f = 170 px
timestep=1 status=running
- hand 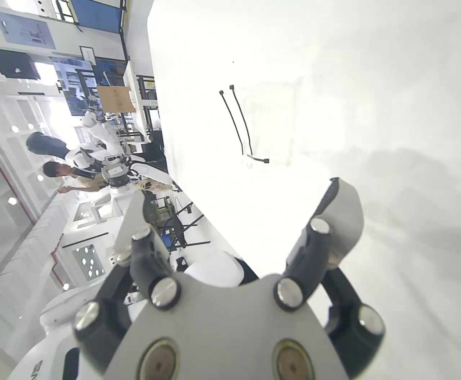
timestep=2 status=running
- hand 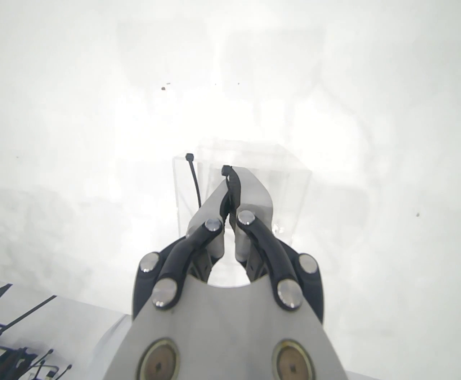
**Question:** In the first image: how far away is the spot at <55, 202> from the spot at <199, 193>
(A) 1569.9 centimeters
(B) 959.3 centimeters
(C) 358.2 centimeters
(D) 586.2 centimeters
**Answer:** D

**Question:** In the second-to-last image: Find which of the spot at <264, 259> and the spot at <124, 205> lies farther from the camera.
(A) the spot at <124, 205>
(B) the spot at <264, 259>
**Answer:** A

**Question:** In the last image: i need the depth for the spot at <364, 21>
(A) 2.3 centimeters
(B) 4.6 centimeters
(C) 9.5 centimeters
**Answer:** C

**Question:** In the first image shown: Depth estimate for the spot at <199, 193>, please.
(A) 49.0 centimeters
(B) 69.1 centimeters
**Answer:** A

